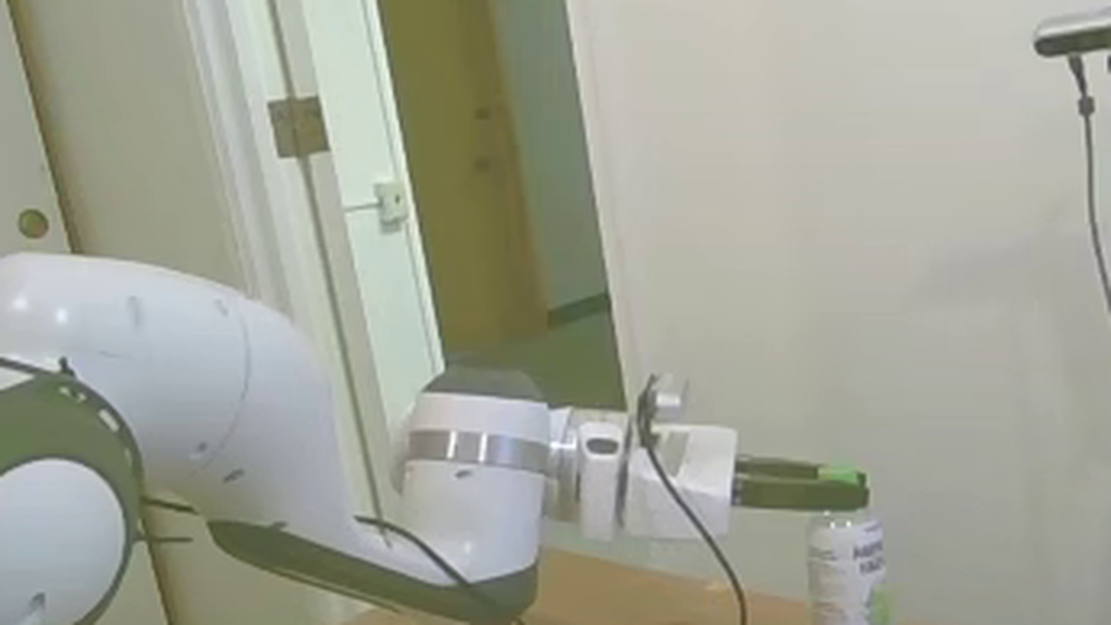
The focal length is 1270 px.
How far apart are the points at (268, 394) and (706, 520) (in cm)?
31.0
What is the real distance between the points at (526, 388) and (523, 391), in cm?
0.6
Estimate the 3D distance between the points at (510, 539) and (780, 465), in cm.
23.2
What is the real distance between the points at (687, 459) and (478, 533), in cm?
18.0
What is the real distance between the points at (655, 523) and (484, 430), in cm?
13.3
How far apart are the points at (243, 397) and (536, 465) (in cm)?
23.6
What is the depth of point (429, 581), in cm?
80.3
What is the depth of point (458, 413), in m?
0.839
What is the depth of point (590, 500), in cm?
88.4
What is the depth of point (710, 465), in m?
0.925
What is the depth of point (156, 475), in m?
0.665
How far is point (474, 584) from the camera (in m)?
0.823
